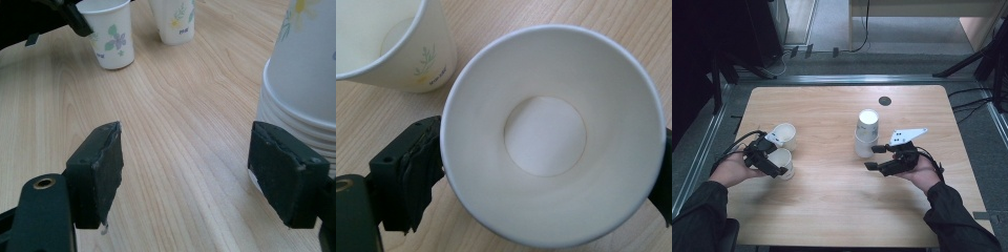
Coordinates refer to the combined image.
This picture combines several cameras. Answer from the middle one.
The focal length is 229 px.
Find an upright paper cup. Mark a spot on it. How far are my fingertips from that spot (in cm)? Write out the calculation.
Where the fingertips would meet: pixel (528, 141), depth ≈ 11.4 cm
Upright paper cup: pixel (552, 135), depth ≈ 12.7 cm
Ahead = object depth - fingertip depth = 12.7 - 11.4 = 1.3 cm
Right of the fingertips ≈ 1.5 cm
Down from the fingertips ≈ -0.2 cm
Straight-line distance = √(ahead² + right² + down²) = √(1.3² + 1.5² + (-0.2)²) = 2.0 cm
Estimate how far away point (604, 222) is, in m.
0.070
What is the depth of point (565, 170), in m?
0.121
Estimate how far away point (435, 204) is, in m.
0.156
